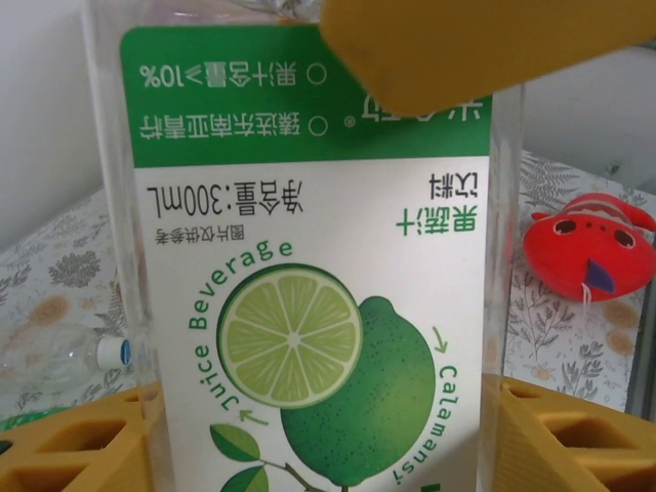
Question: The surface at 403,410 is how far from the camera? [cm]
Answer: 6.5

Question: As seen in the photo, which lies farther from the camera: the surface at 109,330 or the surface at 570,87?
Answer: surface at 570,87

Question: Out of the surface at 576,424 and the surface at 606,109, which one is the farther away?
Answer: surface at 606,109

